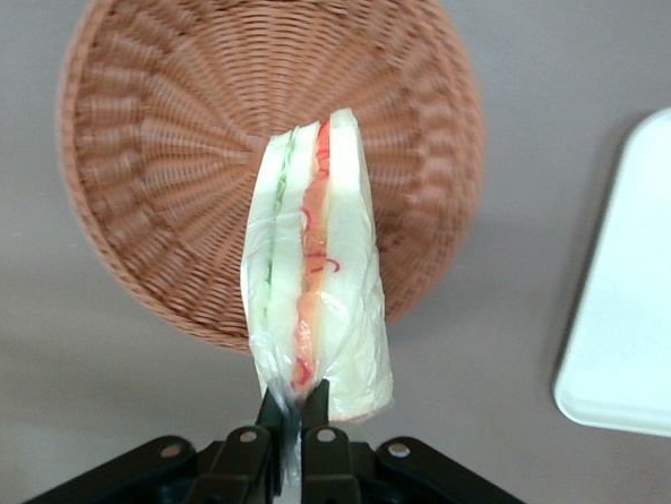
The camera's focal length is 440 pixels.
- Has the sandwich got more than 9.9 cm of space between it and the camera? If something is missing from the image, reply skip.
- yes
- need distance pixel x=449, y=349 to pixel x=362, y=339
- about 25.3 cm
